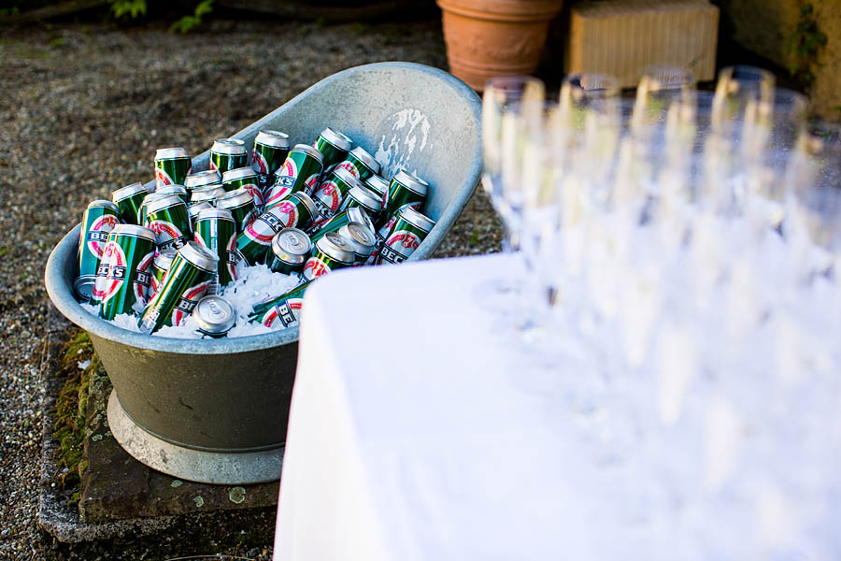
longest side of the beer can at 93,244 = 0.16 metres.
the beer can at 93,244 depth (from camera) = 1.96 metres.
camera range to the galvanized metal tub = 1.84 metres.
